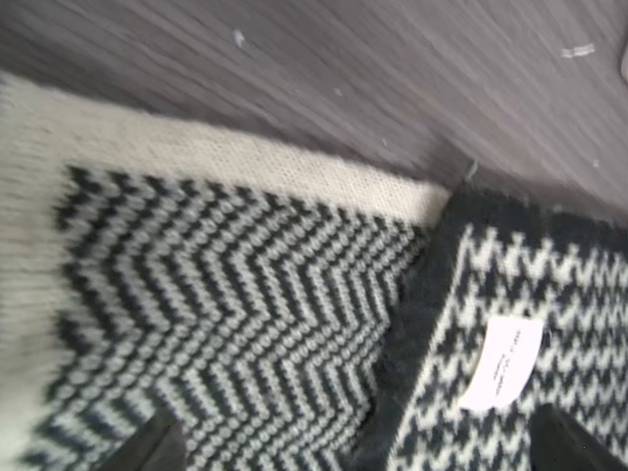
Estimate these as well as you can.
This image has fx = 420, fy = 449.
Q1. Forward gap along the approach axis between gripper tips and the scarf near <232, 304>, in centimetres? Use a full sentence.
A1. Depth-wise, along the approach, the scarf near <232, 304> lies in front of the fingers by 5.3 cm.

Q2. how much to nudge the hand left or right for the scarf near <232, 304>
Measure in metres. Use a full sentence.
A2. The left/right displacement of the scarf near <232, 304> relative to the tool tip is 0.040 m left.

